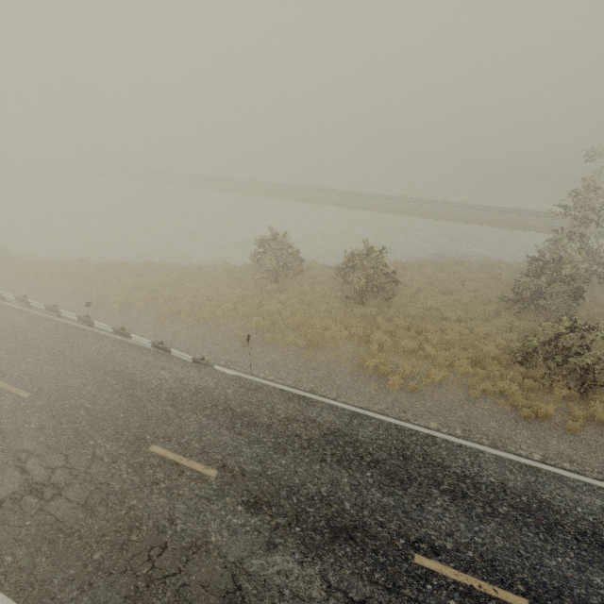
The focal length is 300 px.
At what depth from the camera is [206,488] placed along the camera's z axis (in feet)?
25.9

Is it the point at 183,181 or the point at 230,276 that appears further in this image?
the point at 183,181

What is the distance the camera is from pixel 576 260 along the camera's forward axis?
46.3 feet

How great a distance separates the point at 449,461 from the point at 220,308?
1202cm

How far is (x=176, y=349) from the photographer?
1288 cm

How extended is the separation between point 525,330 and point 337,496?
12.9m

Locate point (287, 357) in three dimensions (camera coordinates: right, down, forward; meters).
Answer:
(-0.62, 2.32, 12.70)

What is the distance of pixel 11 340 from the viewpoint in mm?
12750

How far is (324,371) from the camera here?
12.1 metres

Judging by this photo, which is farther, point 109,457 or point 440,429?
point 440,429

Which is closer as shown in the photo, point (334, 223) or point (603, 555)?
point (603, 555)

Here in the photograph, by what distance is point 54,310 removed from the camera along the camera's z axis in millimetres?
13859

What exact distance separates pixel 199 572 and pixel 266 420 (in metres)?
3.97

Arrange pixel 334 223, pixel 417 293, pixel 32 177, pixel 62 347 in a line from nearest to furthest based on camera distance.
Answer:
pixel 62 347
pixel 417 293
pixel 334 223
pixel 32 177

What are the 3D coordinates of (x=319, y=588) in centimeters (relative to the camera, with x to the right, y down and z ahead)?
(36, 597, 630)

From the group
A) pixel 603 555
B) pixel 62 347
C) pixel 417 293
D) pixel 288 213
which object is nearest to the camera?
pixel 603 555

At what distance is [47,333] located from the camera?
13242mm

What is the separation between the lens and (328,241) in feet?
85.1
